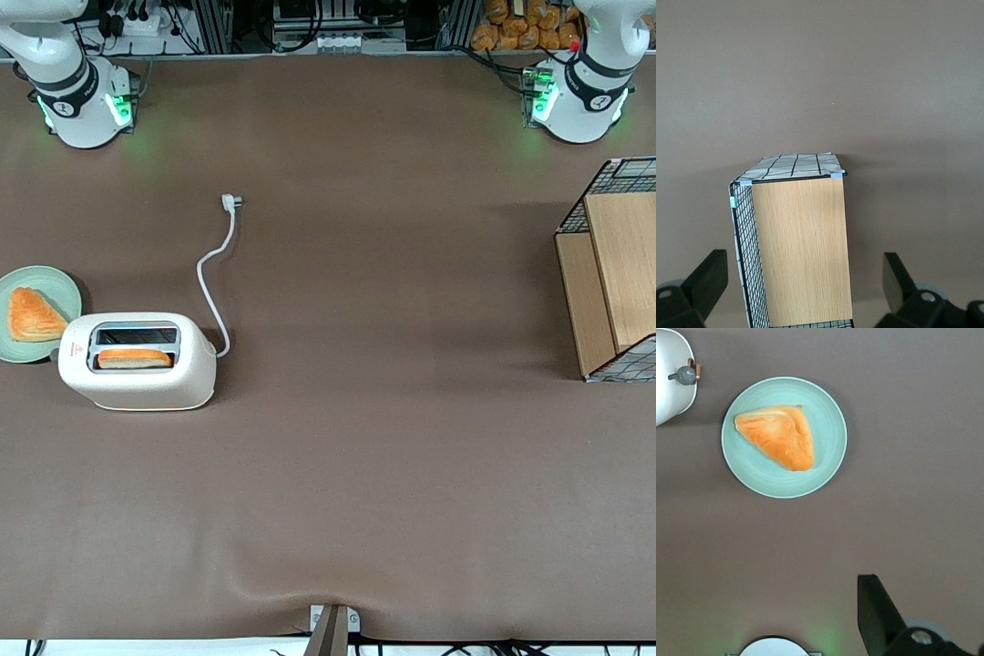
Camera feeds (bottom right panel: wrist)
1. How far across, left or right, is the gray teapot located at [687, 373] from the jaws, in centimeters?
left by 9.8 cm
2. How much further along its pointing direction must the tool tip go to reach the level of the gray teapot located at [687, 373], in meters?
0.339 m
